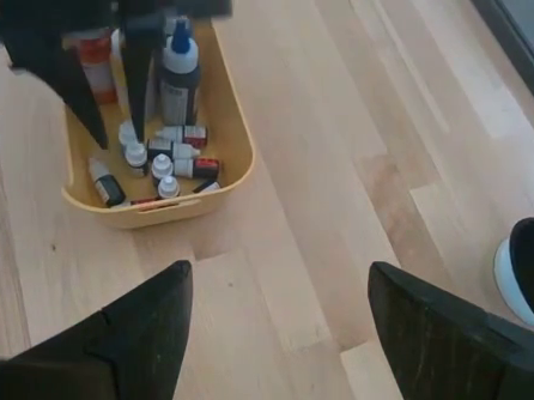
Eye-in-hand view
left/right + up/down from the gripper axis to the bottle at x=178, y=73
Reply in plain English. In the plane normal to the approach direction, the tool must move to align with the bottle at x=178, y=73 by 7.0 cm left and 5.3 cm up.
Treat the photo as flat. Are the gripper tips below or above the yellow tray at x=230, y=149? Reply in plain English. In the photo, the gripper tips are below the yellow tray at x=230, y=149.
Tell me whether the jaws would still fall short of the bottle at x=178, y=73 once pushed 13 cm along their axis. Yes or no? Yes.
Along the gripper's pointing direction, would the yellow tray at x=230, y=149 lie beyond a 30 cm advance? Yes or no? No.
